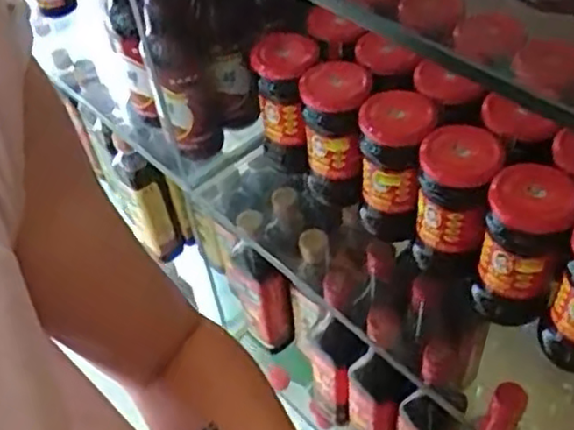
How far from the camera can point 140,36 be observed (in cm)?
66.1

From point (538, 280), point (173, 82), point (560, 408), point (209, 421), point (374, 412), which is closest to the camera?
point (209, 421)

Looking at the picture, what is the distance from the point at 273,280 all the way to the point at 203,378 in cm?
42.8

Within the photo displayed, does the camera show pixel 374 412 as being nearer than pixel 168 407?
No

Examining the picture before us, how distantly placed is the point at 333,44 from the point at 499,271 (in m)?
0.270

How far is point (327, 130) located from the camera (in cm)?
61.6

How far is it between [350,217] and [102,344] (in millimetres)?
460

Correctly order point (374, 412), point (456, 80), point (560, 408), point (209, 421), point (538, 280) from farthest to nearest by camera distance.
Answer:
point (560, 408) > point (374, 412) > point (456, 80) > point (538, 280) > point (209, 421)

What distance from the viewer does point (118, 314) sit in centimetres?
38.1

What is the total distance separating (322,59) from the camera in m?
0.659

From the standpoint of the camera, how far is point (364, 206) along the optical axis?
64.3cm

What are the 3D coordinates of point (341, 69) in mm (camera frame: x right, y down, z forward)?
(50, -133, 620)

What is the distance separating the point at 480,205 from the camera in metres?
0.526

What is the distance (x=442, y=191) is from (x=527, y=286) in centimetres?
10.1

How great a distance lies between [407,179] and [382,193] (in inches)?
1.39

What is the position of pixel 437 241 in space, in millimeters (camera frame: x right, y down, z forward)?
(132, 23, 584)

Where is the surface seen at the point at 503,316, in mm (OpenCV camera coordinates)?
(184, 87, 568)

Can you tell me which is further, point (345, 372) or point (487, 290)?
point (345, 372)

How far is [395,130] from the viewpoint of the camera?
572 millimetres

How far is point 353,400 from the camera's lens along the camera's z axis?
0.749 meters

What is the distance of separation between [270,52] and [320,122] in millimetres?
128

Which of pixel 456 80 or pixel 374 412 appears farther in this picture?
pixel 374 412

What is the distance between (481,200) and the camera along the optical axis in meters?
0.519
